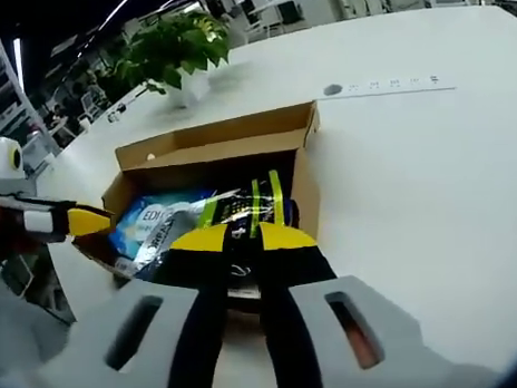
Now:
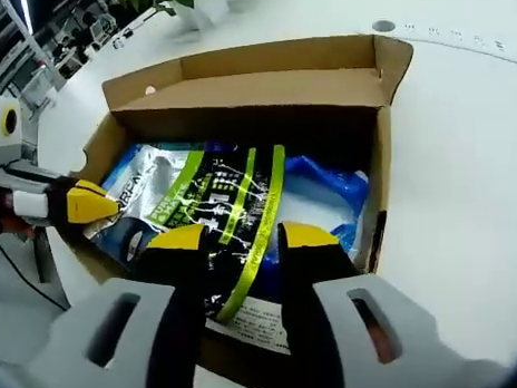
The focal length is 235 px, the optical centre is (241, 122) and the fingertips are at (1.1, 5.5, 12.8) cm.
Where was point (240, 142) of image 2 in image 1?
[217, 186]
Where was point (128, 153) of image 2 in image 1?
[136, 200]
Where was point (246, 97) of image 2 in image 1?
[220, 156]
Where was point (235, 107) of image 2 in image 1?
[211, 161]
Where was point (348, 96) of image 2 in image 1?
[280, 147]
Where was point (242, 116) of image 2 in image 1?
[217, 167]
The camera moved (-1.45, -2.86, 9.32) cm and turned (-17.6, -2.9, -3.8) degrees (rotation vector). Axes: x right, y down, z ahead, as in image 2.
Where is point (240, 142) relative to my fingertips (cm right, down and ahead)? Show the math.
Match in image 1: (217, 186)
Lens distortion: small
Corrected for the turn = (217, 186) rotated by (17.6, 2.9, 3.8) degrees = (228, 111)
Parallax in y = 111 - 142 = -31 px
Pixels from centre = 111 - 122 = -11 px
Depth = (focal length × move down - pixels from centre × move ahead) / parallax = (235 × (-2.86) - (-11) × 9.32) / (-31) = (-672.1 - (-102.52)) / (-31) = -569.58 / (-31) = 18.4 cm
Right of the camera = (x - centre x) × depth / focal length = (240 - 241) × 18.4 / 235 = -0.1 cm
Down from the camera = (y - centre y) × depth / focal length = (142 - 122) × 18.4 / 235 = 1.6 cm
Offset = (right, down, depth) - fingertips = (-0.1, 1.6, 18.4) - (1.1, 5.5, 12.8) = (-1.2, -3.9, 5.6) cm
Between the fingers? no
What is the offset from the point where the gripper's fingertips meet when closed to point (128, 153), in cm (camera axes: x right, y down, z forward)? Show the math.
Match in image 1: (136, 200)
Lens distortion: too large to triangulate
Depth by eye ≈ 27.0 cm
Right of the camera ≈ -14.3 cm
Down from the camera ≈ 3.9 cm
Offset = (right, down, depth) - fingertips = (-14.3, 3.9, 27.0) - (1.1, 5.5, 12.8) = (-15.4, -1.6, 14.2) cm
Between the fingers? no
